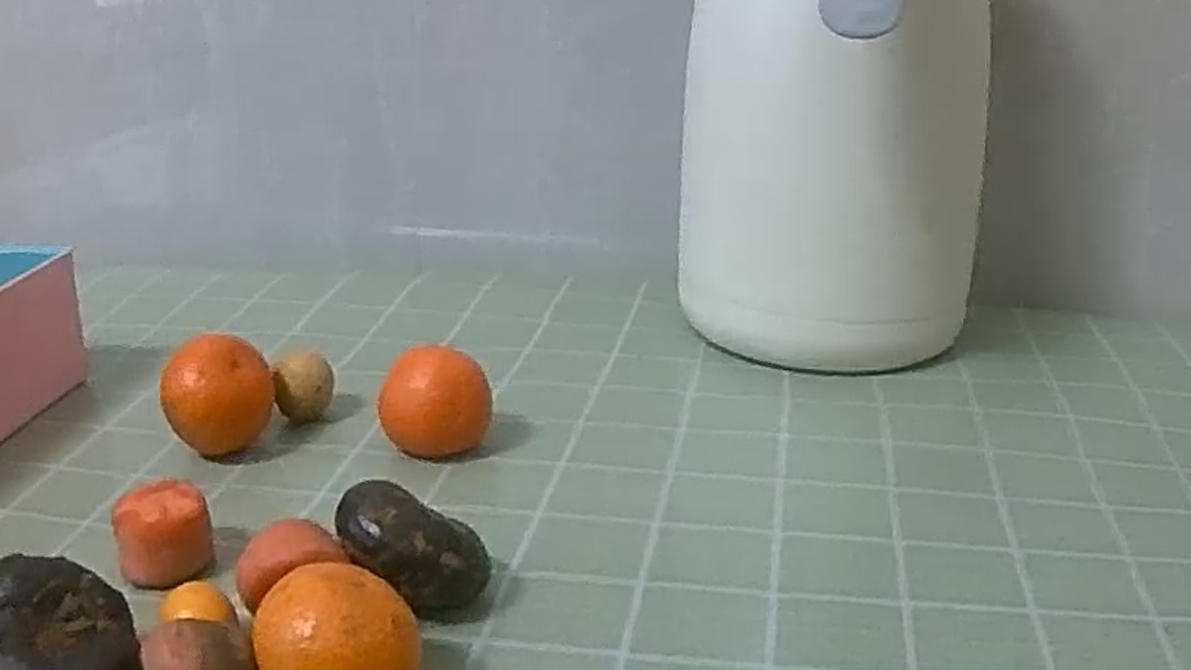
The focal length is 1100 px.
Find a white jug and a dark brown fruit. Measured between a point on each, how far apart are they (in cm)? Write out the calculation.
White jug: at (834, 75), depth ≈ 38.3 cm
Dark brown fruit: at (426, 553), depth ≈ 26.5 cm
Offset across the image ≈ 20.6 cm
Depth offset = 38.3 - 26.5 = 11.8 cm
Total distance = √(offset across the image² + depth offset²) = √(20.6² + 11.8²) = 23.7 cm
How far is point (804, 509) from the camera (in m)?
0.340
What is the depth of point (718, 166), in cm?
42.4
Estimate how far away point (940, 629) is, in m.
0.286
